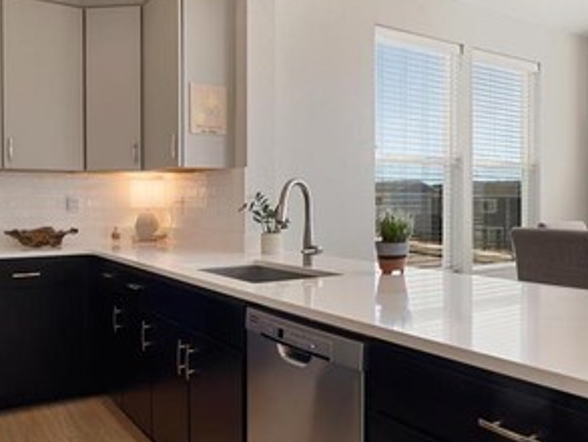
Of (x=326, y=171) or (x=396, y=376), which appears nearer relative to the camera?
(x=396, y=376)

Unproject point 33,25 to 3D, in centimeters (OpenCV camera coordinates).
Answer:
(-149, -114, 363)

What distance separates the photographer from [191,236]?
3854 mm

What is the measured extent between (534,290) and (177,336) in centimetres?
142

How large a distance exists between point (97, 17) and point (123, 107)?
22.6 inches

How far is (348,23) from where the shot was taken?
3.84 m

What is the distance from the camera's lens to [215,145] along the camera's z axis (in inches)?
133

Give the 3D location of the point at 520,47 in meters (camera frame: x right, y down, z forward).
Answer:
(1.92, -1.46, 4.85)

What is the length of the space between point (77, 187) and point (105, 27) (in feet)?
3.47

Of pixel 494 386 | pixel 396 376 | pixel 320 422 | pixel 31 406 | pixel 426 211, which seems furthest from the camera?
pixel 426 211

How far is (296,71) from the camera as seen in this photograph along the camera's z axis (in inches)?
144

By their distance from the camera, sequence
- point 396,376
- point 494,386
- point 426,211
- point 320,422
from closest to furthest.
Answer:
1. point 494,386
2. point 396,376
3. point 320,422
4. point 426,211

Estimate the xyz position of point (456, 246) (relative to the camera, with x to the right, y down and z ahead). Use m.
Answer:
(1.26, 0.19, 4.52)

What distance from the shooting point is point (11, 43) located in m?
3.58

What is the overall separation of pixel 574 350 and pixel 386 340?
43 centimetres

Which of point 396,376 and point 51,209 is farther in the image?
point 51,209

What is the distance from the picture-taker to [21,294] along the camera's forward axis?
3.43 m

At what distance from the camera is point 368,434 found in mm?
1489

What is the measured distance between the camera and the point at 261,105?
3.33 metres

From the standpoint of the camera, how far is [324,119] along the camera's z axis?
3773mm

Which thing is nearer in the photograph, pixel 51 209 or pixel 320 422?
pixel 320 422

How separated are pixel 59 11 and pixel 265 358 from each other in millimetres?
2776

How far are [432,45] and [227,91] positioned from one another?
68.9 inches
